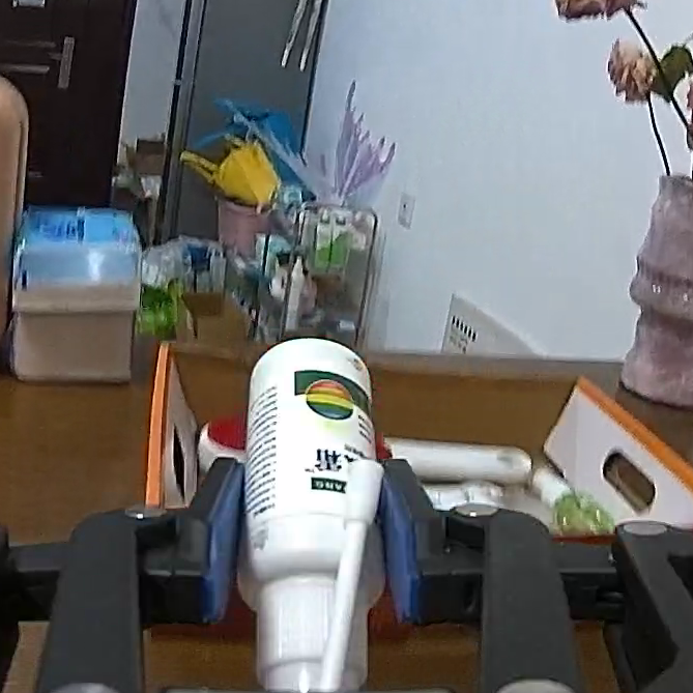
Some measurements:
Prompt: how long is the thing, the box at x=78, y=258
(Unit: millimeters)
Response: 142 mm.

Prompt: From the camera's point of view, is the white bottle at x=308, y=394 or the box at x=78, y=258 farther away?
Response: The box.

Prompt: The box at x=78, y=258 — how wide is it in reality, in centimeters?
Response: 10.0 cm.

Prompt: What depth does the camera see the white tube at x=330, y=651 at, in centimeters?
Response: 11.2 cm.

